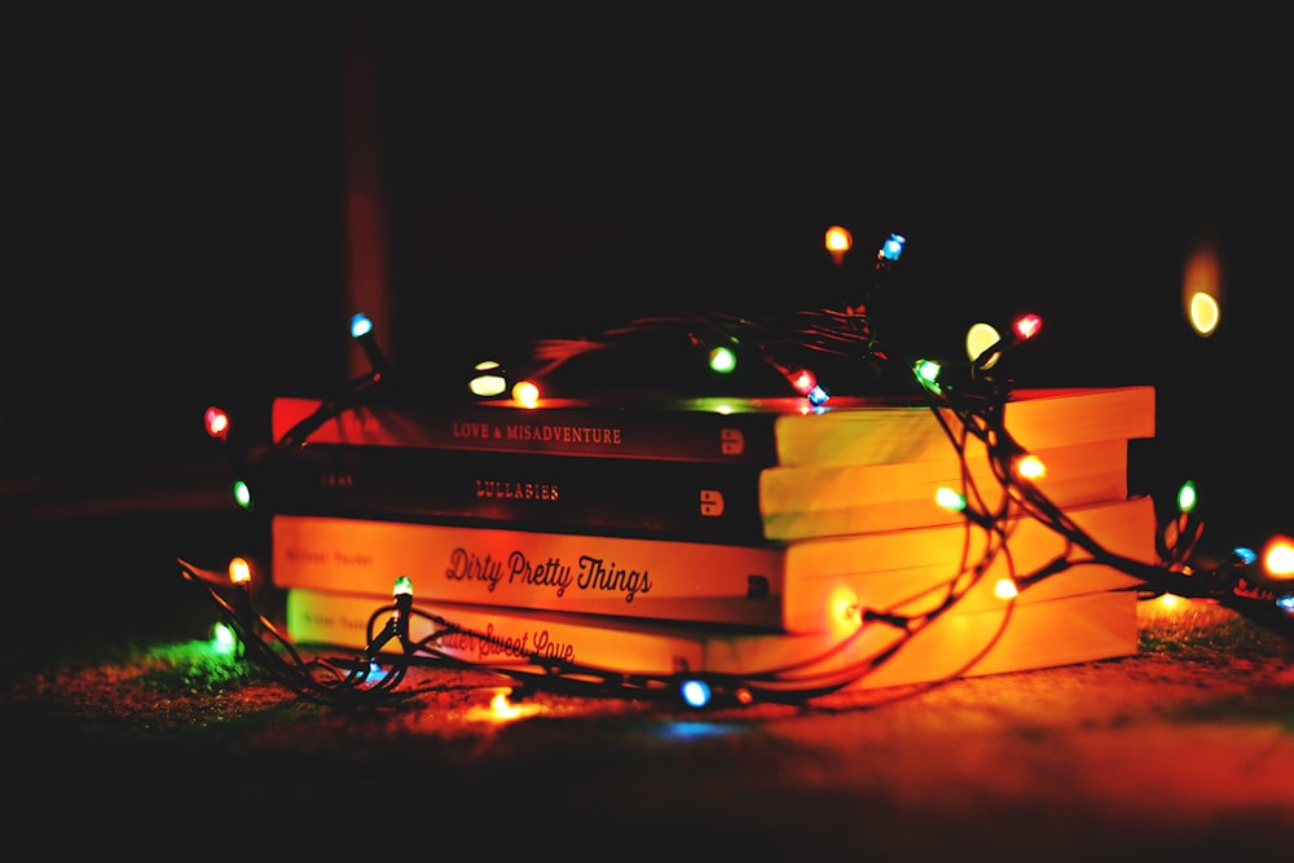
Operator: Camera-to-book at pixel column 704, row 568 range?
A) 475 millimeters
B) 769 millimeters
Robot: A)
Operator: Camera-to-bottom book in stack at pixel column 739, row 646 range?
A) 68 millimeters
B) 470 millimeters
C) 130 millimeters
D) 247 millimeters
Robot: B)
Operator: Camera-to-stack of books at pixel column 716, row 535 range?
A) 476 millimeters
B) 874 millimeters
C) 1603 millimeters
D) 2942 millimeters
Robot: A)
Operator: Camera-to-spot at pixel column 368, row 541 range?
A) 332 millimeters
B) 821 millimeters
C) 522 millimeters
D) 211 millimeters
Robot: C)
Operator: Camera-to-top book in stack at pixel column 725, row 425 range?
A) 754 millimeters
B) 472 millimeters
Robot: B)
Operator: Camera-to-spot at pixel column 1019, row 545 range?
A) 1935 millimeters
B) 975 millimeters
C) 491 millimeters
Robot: C)
